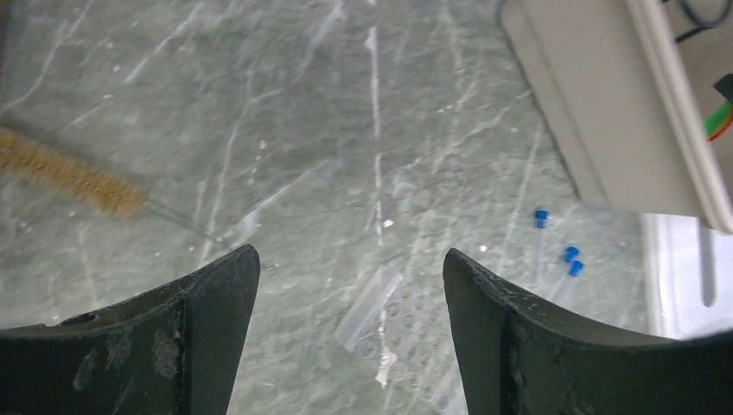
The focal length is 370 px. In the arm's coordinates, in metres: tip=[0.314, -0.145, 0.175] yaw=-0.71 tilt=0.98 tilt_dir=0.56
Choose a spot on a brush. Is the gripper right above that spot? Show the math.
Brush: at (34, 162)
Spot straight below the gripper: (276, 236)
Gap right in the picture: about -0.152 m
Gap up in the picture: about 0.048 m
Picture right, in the arm's axes = (cos(yaw), sin(yaw)) = (cos(-0.71), sin(-0.71)) = (0.758, -0.652)
Picture up, in the arm's axes = (-sin(yaw), cos(yaw)) = (0.652, 0.758)
Move = gap right * picture right + gap up * picture up = -0.152 * (0.758, -0.652) + 0.048 * (0.652, 0.758) = (-0.084, 0.135) m
Goal = tip + move = (0.314, -0.145) + (-0.084, 0.135) = (0.230, -0.010) m
Distance to move = sqrt((-0.084)^2 + 0.135^2) = 0.159 m
Lined up (within 0.02 m)? 0.159 >= 0.02, so no
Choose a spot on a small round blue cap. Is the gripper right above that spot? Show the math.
Small round blue cap: at (571, 252)
Spot straight below the gripper: (276, 236)
Gap right in the picture: about 0.332 m
Gap up in the picture: about -0.022 m
Picture right, in the arm's axes = (cos(yaw), sin(yaw)) = (cos(-0.71), sin(-0.71)) = (0.758, -0.652)
Picture up, in the arm's axes = (-sin(yaw), cos(yaw)) = (0.652, 0.758)
Move = gap right * picture right + gap up * picture up = 0.332 * (0.758, -0.652) + (-0.022) * (0.652, 0.758) = (0.237, -0.233) m
Goal = tip + move = (0.314, -0.145) + (0.237, -0.233) = (0.551, -0.378) m
Distance to move = sqrt(0.237^2 + (-0.233)^2) = 0.332 m
Lined up (within 0.02 m)? 0.332 >= 0.02, so no
